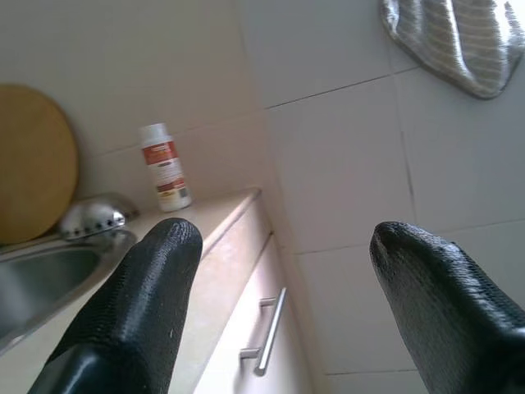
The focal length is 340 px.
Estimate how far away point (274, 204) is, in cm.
55.8
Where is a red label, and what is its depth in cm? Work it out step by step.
Location: (160, 153)
Opposite edges: (144, 157), (174, 148)
Apparent size = sqrt((174 - 144)^2 + (157 - 148)^2) = 31 px
Actual size: about 4.6 cm
Distance = focal length * actual size / apparent size = 340 * 4.6 / 31 = 50.5 cm
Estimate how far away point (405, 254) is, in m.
0.081
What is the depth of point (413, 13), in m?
0.433
